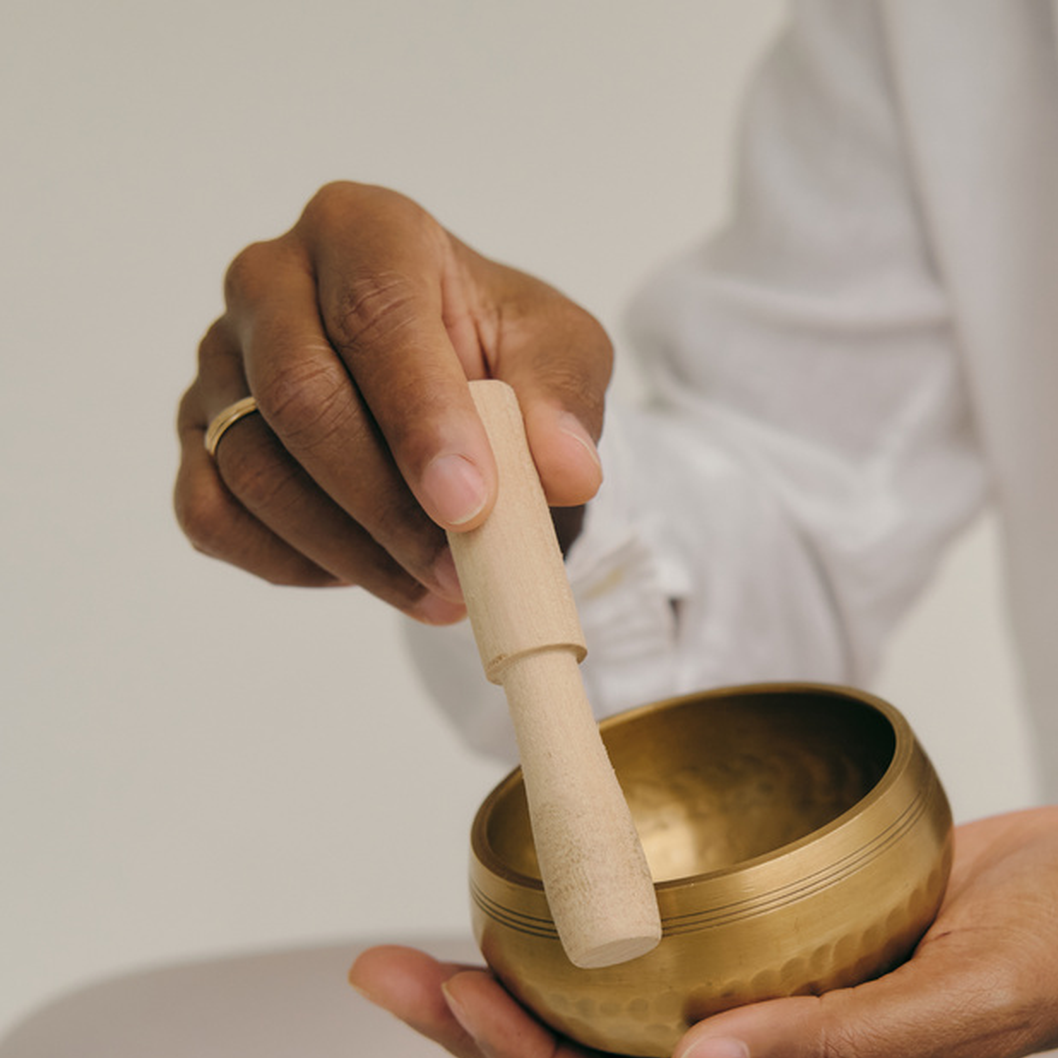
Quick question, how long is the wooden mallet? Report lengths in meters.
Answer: 0.127
